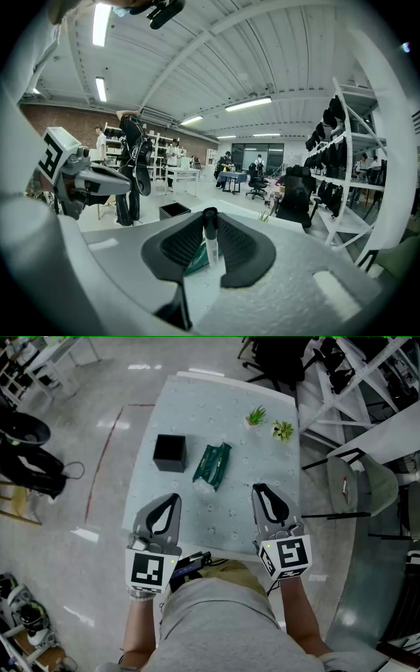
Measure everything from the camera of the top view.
the spot at pixel (239, 95) further than 4m from cam
Reply YES or NO.
=> NO
I'd like to know which is nearer the camera: the spot at pixel (211, 133) or the spot at pixel (168, 176).
=> the spot at pixel (168, 176)
In this image, which is closer: the spot at pixel (186, 149) or the spot at pixel (144, 106)?
=> the spot at pixel (144, 106)
For this image, determine the depth of the spot at pixel (260, 188). Roughly is fine.
=> 3.0m
So how far away from us is the spot at pixel (195, 145) in this picture? Roughly is fine.
=> 5.2m
